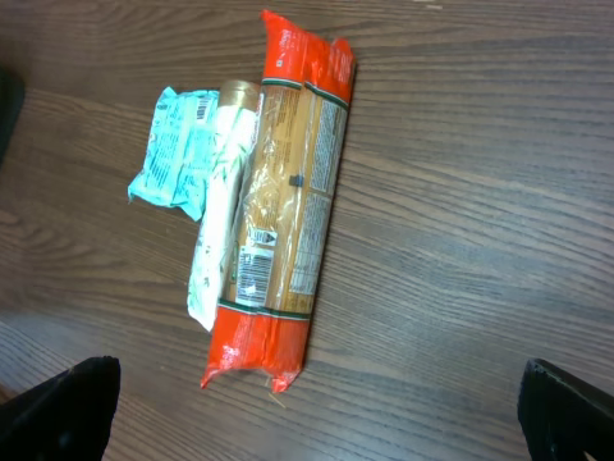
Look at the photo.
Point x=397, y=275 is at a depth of 33.2cm.
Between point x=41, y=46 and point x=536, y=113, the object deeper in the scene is point x=41, y=46.
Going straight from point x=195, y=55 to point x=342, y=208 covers 24.4cm.
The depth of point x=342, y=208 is 35.9cm.
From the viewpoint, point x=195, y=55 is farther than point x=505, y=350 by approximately 15.4cm.
